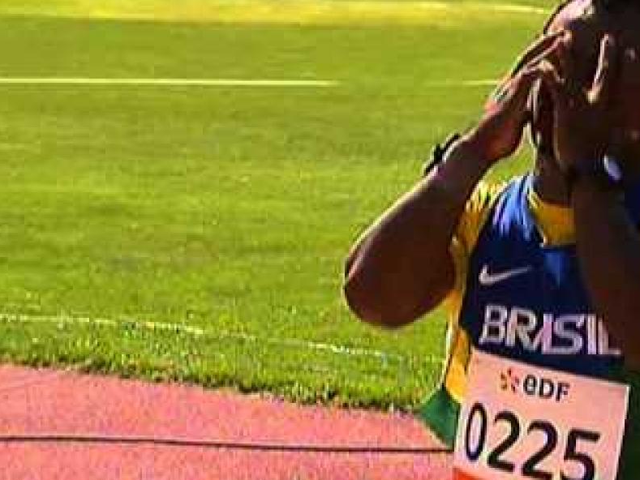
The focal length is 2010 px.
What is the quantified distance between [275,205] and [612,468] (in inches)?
450

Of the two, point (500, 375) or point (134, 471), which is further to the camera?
point (134, 471)

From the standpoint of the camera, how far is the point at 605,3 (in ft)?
9.23

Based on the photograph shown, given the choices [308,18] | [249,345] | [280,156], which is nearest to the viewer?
[249,345]

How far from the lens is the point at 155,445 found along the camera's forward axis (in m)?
7.34

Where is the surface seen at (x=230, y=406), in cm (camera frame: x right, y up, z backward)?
(-35, -66, -799)

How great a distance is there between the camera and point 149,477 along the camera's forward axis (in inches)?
273

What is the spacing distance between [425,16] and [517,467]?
122 feet

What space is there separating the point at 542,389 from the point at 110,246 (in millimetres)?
9590

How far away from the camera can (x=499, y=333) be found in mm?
2924

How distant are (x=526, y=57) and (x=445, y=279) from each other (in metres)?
0.39

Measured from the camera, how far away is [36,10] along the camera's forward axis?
40.7 m

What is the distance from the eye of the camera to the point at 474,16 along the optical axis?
39.6 m

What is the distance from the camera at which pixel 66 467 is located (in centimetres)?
707

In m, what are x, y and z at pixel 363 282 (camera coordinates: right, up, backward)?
(0.06, -0.06, -2.95)

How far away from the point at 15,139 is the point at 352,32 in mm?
17149

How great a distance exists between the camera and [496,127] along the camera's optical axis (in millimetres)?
2769

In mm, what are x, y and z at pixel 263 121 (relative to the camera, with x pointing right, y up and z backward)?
(-578, 1211, -20492)

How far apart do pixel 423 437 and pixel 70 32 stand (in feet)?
88.7

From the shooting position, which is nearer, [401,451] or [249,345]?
[401,451]

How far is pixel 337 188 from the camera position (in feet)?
49.8

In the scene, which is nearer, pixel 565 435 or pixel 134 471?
pixel 565 435

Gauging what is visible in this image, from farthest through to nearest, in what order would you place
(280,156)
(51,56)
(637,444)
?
(51,56)
(280,156)
(637,444)
